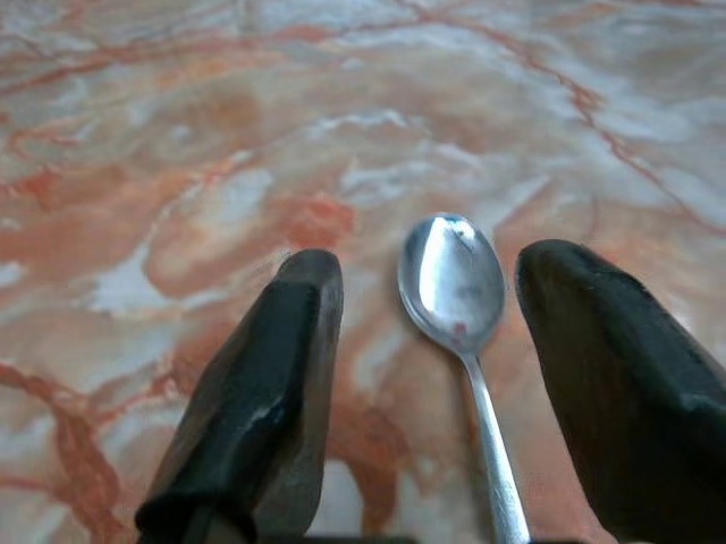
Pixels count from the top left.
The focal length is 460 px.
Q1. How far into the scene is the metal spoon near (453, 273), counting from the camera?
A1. 190mm

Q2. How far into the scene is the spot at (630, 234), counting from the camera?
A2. 212mm

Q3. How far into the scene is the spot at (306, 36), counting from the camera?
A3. 437mm

